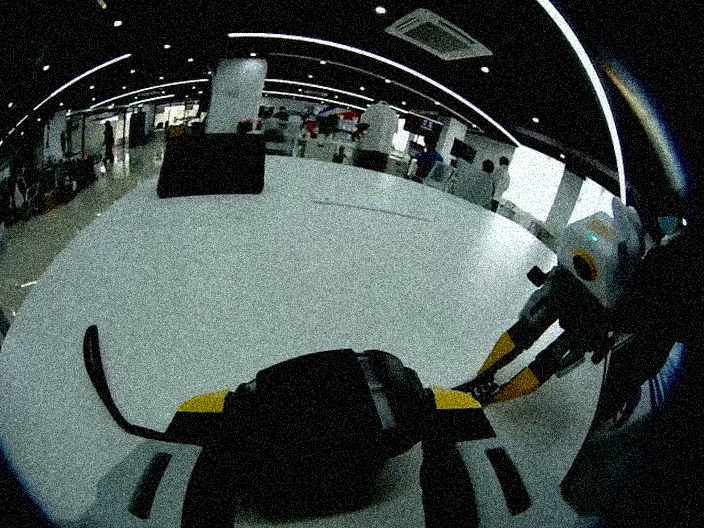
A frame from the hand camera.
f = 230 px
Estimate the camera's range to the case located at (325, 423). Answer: Around 59 mm
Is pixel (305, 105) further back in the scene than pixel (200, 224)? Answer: Yes
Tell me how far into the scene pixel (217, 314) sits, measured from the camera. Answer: Around 176 mm
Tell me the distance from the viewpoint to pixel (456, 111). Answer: Around 4261 mm
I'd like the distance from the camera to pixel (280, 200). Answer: Around 393 mm
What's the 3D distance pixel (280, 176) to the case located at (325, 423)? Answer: Around 574 mm
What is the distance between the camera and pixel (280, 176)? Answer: Around 530 mm
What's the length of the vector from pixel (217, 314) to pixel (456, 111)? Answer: Around 6676 mm
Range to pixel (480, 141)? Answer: Around 5133 mm
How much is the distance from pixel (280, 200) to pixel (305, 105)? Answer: Around 6630 mm
